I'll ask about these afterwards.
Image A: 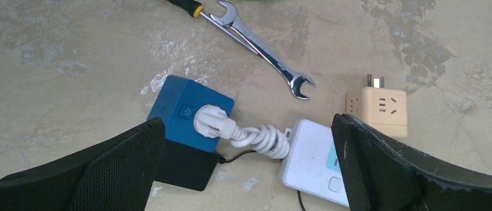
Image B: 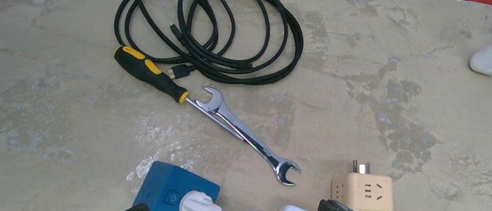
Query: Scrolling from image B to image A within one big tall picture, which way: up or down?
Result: down
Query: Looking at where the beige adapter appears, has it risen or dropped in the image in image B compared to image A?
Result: dropped
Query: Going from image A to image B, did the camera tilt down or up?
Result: up
